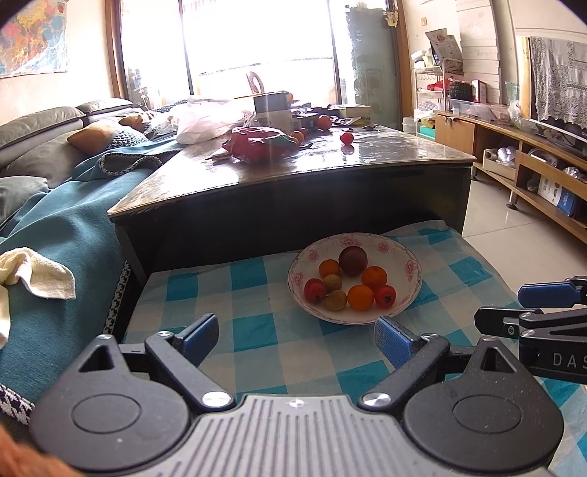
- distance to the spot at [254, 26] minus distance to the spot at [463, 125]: 0.61 m
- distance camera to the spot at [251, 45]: 2.05 m
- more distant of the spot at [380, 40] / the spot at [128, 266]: The spot at [380, 40]
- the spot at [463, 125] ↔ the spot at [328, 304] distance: 1.63 m
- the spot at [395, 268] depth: 0.38 m
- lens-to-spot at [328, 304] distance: 0.34 m
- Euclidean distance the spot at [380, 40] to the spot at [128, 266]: 3.00 m
